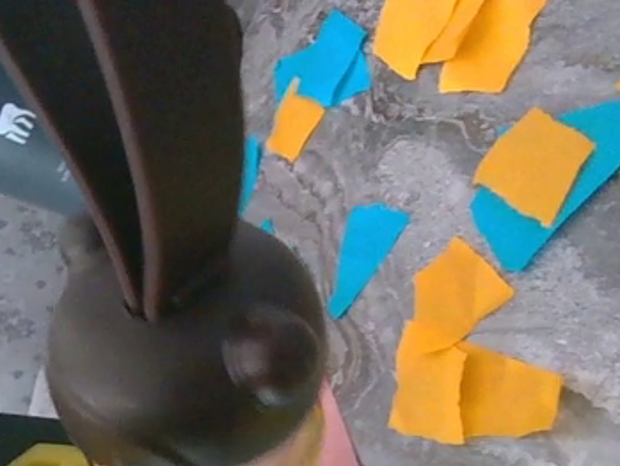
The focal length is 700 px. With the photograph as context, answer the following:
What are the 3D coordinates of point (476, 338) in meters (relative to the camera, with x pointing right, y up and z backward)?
(0.068, -0.044, -0.287)

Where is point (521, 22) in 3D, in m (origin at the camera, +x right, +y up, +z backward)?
(0.095, 0.094, -0.328)

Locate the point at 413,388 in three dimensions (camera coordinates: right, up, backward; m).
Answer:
(0.045, -0.068, -0.302)

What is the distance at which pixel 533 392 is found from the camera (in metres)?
0.255

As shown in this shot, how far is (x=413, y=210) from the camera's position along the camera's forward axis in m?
0.346

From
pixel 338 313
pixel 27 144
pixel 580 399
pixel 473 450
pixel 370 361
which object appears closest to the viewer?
pixel 580 399

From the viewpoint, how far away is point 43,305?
32.96 inches

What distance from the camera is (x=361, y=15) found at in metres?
0.446

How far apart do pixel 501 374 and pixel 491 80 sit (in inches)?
5.43

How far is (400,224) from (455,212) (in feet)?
0.116

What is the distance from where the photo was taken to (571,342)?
252 millimetres

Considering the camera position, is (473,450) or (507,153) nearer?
(473,450)

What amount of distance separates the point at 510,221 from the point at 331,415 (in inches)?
5.11

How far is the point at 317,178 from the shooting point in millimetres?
427

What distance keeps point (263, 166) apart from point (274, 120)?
34mm

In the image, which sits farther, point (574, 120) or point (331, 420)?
point (331, 420)

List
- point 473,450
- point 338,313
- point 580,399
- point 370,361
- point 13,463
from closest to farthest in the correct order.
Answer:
point 13,463
point 580,399
point 473,450
point 370,361
point 338,313

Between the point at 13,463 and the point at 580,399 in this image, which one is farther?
the point at 580,399

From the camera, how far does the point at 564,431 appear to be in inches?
9.52

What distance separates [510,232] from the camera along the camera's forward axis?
11.42 inches

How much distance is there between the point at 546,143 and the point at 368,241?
0.108 m

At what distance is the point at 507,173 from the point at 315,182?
0.151 meters

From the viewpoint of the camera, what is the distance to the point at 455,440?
10.73 inches
